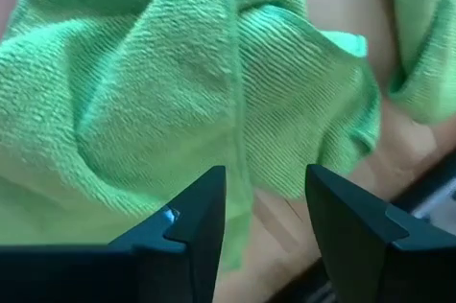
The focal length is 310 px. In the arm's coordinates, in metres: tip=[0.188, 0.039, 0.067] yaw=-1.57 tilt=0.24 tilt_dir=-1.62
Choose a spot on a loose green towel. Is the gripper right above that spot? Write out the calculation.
Loose green towel: pixel (131, 102)
Where the gripper would land: (245, 136)
Gap right in the image ≈ -0.048 m
Gap up in the image ≈ 0.022 m
Image right, in the arm's axes = (cos(yaw), sin(yaw)) = (cos(-1.57), sin(-1.57)) = (0.001, -1.000)
Image up, in the arm's axes = (-sin(yaw), cos(yaw)) = (1.000, 0.001)
Move = gap right * image right + gap up * image up = -0.048 * (0.001, -1.000) + 0.022 * (1.000, 0.001) = (0.022, 0.048) m
New position = tip + move = (0.188, 0.039) + (0.022, 0.048) = (0.210, 0.087) m
Length of the move = sqrt(0.022^2 + 0.048^2) = 0.053 m
Lined up (within 0.02 m)? 0.053 >= 0.02, so no
